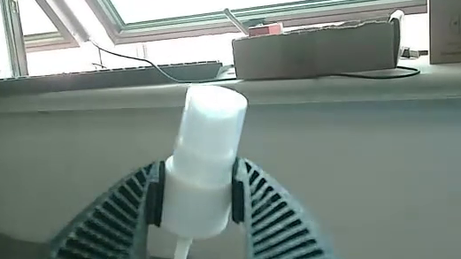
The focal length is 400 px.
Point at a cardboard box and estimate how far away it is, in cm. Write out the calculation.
Location: (358, 46)
Endpoints: (234, 59), (399, 41)
Size in the image = √((399 − 234)² + (59 − 41)²) = 166 px
True size ≈ 17.2 cm
Depth = focal length × true size / size in the image = 400 × 17.2 / 166 = 41.4 cm
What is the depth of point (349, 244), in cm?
49.5
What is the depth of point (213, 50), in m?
0.914
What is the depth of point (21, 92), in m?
0.575
